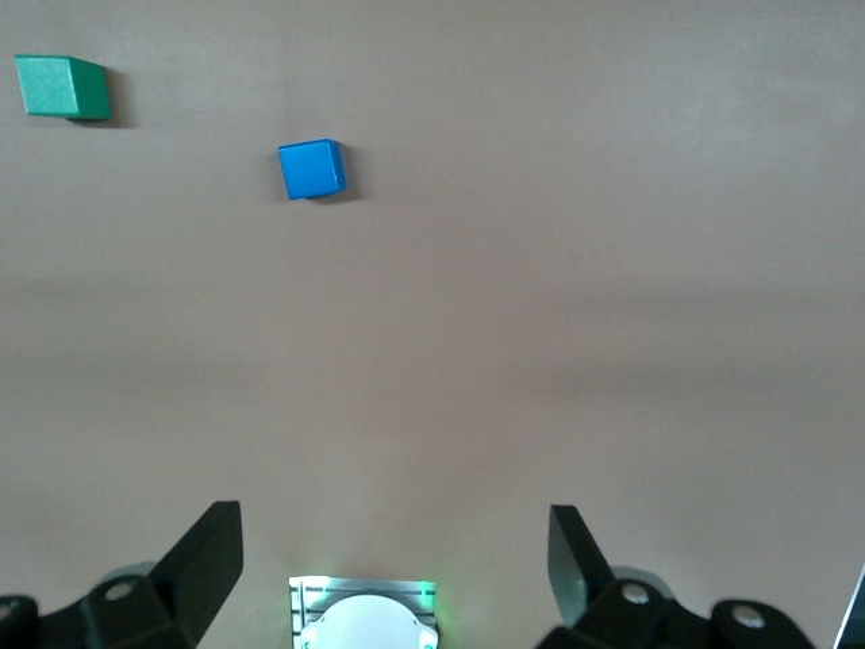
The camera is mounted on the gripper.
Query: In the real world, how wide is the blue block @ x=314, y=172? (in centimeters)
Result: 5.6 centimeters
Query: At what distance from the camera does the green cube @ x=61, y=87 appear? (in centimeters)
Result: 46.8 centimeters
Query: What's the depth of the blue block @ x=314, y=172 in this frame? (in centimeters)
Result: 49.4 centimeters
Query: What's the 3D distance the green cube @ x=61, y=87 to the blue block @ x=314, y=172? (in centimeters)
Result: 23.5 centimeters
